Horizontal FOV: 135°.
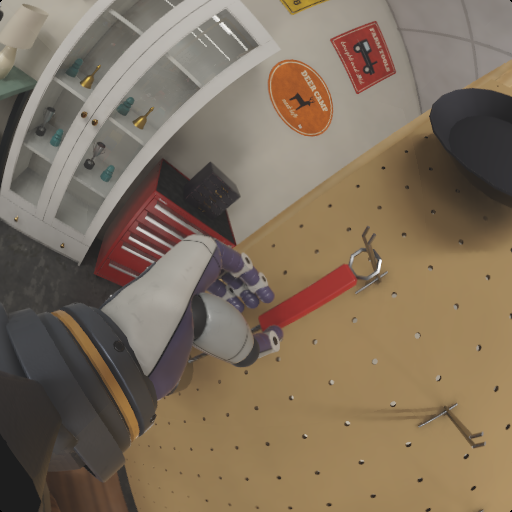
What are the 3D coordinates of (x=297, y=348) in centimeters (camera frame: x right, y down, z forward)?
(4.7, 10.5, 22.9)

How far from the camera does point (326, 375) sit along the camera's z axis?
0.644 ft

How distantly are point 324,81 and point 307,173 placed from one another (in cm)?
79.2

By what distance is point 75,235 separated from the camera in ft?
3.53

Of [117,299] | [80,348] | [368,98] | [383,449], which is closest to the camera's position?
[80,348]

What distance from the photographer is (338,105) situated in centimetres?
128.7

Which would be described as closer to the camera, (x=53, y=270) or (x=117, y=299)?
(x=117, y=299)

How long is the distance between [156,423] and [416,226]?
20.91 inches

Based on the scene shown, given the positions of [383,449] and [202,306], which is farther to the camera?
[383,449]

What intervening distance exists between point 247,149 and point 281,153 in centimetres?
27.1

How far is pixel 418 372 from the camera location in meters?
0.14

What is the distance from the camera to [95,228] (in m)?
1.10

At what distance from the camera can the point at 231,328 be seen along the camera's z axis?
0.331ft

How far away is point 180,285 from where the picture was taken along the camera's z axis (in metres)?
0.09

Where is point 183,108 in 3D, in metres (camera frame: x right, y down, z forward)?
(-0.333, -0.678, 0.801)

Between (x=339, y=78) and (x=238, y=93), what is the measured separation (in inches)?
29.73

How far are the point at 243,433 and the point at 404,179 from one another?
15.33 inches

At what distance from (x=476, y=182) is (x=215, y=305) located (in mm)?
242

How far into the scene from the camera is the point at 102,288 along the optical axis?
1.39 m

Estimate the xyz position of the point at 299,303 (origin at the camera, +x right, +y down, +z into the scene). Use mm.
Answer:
(39, 42, 188)

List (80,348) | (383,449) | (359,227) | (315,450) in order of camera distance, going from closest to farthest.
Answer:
(80,348)
(383,449)
(315,450)
(359,227)

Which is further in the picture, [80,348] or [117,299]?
[117,299]

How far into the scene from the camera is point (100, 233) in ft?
5.09
